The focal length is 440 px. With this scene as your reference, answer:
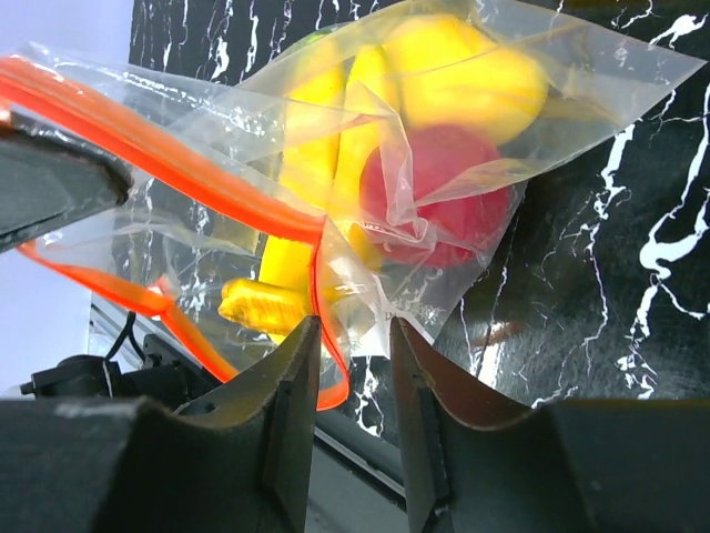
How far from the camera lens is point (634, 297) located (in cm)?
22.5

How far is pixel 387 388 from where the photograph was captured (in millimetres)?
328

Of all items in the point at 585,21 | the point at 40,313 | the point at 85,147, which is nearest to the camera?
the point at 85,147

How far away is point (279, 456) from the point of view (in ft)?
0.239

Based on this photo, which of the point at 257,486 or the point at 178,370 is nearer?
the point at 257,486

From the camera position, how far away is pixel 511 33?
0.247 metres

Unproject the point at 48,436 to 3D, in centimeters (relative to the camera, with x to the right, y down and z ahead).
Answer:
(-2.3, 1.2, 3.2)

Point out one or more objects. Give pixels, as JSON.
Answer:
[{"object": "zipper", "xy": [315, 273]}]

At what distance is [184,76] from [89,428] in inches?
22.10

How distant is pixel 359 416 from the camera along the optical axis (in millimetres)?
345

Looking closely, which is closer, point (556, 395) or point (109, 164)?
point (109, 164)

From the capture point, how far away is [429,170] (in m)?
0.211

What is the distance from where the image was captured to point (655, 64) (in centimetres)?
21.6

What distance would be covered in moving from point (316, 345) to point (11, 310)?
2.287 ft

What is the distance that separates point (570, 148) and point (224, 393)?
227 millimetres

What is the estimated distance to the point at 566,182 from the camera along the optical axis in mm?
245

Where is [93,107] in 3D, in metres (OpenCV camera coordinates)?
(-0.071, -0.044, 0.114)

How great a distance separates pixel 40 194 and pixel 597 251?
0.816 feet
